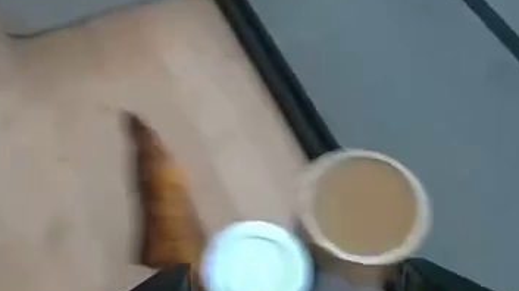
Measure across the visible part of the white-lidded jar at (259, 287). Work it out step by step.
Physical span ≈ 4.3 cm
Edge pixels: (206, 287), (309, 287)
Span in pixels = 309 - 206 = 103 px
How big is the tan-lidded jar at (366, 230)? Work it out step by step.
Physical span ≈ 6.5 cm
Edge pixels: (357, 150), (373, 287)
Span in pixels = √((373 - 357)² + (287 - 150)²) = 138 px
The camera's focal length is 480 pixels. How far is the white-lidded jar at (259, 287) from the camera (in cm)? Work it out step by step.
Distance from the camera = focal length · physical span / span in pixels = 480 · 4.3 / 103 = 20.0 cm
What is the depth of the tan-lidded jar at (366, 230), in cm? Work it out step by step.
Distance from the camera = focal length · physical span / span in pixels = 480 · 6.5 / 138 = 22.6 cm
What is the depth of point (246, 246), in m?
0.21
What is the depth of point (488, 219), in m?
1.24
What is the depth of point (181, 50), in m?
0.40
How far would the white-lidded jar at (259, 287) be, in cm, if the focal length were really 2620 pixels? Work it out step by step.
Distance from the camera = focal length · physical span / span in pixels = 2620 · 4.3 / 103 = 109.4 cm
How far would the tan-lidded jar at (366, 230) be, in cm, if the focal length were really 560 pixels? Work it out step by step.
Distance from the camera = focal length · physical span / span in pixels = 560 · 6.5 / 138 = 26.4 cm
